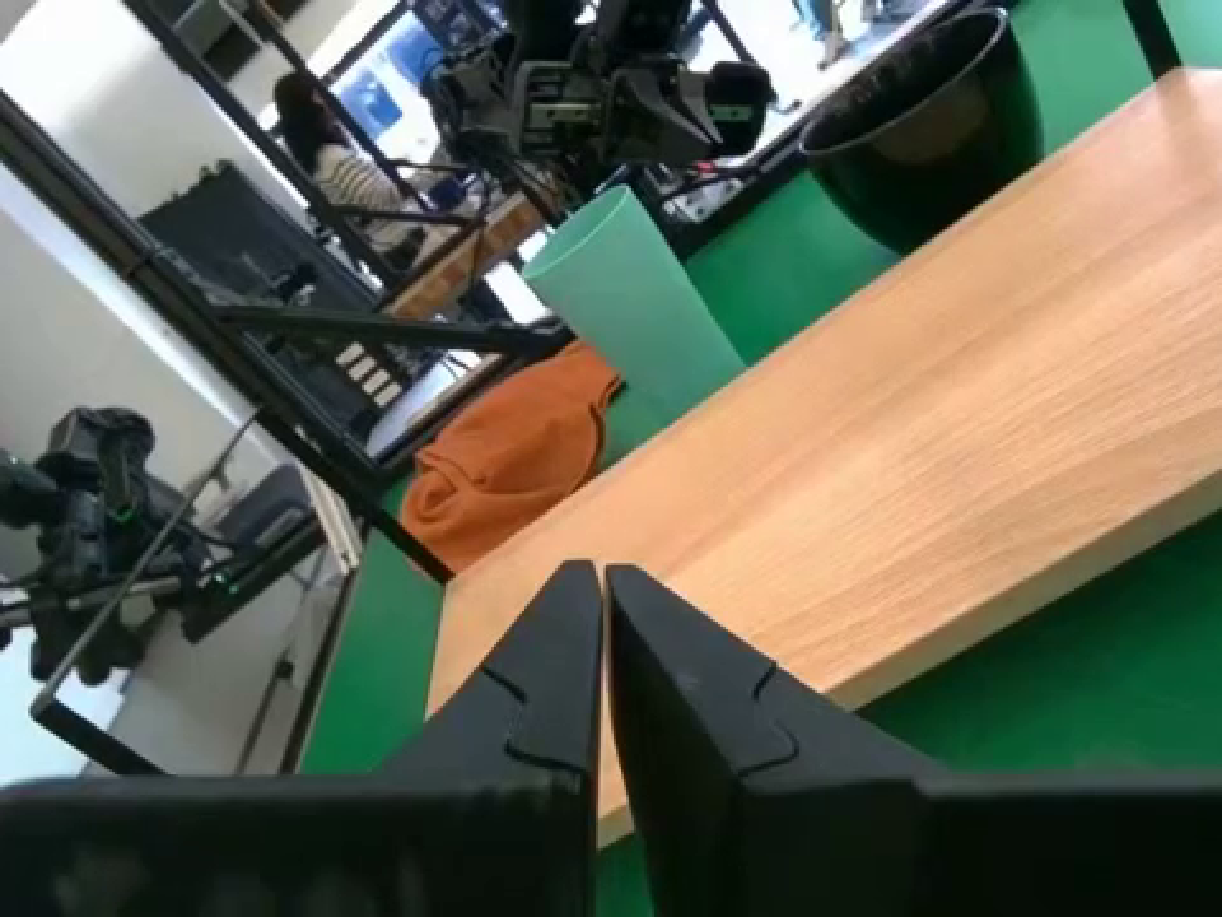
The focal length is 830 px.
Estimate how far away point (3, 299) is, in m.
3.342
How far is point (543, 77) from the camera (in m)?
0.510
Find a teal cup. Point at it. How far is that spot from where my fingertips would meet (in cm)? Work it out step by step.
Where the fingertips would meet: at (623, 602), depth ≈ 10.9 cm
Teal cup: at (609, 278), depth ≈ 42.2 cm
Forward = object depth - fingertip depth = 42.2 - 10.9 = 31.3 cm
Right of the fingertips ≈ 2.3 cm
Down from the fingertips ≈ -11.1 cm
Total distance = sqrt(forward^2 + right^2 + down^2) = sqrt(31.3^2 + 2.3^2 + (-11.1)^2) = 33.3 cm
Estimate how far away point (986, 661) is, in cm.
25.2
